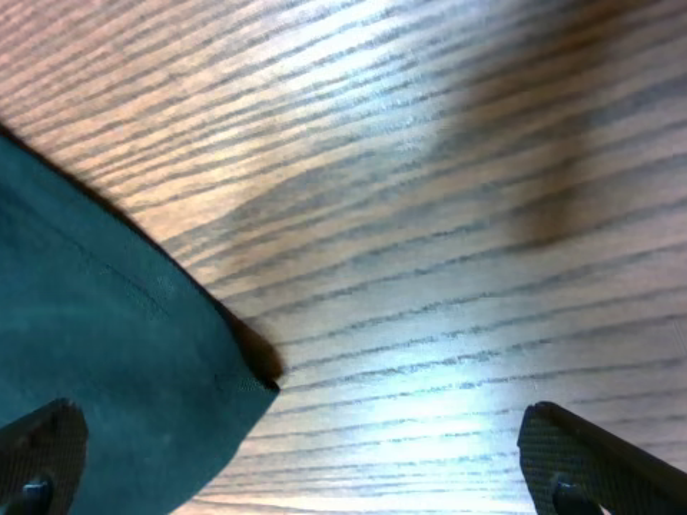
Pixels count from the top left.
Is the gripper currently to the right of the black garment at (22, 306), so that it must move left?
yep
